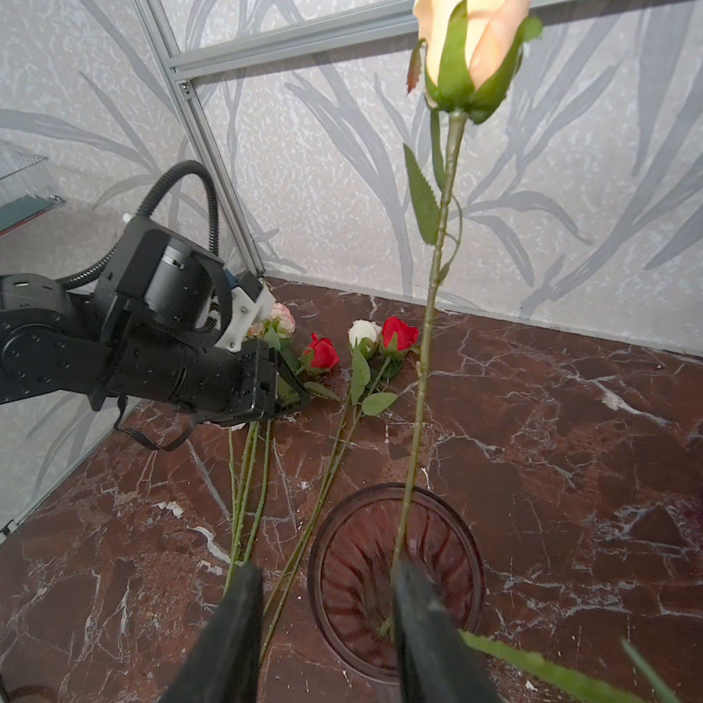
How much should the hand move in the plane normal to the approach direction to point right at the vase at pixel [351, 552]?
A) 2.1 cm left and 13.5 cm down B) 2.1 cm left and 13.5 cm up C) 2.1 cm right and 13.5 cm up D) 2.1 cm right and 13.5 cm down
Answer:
D
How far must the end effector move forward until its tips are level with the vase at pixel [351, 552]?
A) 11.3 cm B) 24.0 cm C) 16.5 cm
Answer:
A
